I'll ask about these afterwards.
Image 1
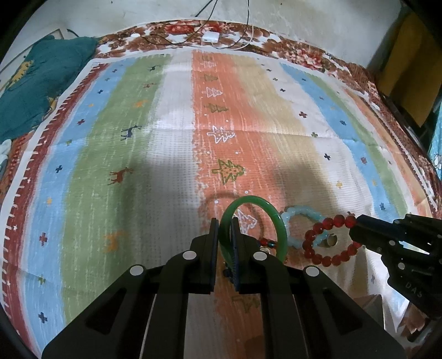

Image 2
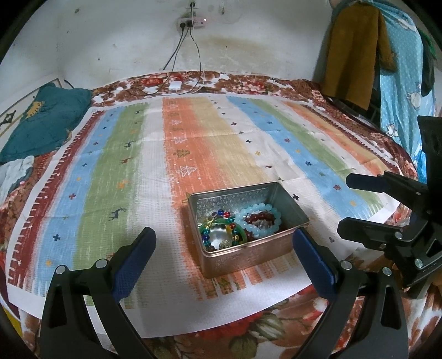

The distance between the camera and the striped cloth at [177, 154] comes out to 39.8 centimetres.
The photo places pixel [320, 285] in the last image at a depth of 6.3 centimetres.
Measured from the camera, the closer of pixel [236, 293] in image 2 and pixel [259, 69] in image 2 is pixel [236, 293] in image 2.
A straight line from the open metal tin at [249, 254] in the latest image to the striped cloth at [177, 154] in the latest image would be 29.9 centimetres long.
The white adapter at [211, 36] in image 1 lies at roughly 53.4 centimetres from the camera.
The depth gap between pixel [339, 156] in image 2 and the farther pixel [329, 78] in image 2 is 47.0 centimetres.
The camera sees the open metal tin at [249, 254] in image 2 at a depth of 18.1 centimetres.
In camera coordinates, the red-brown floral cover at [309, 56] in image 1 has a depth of 61.2 centimetres.
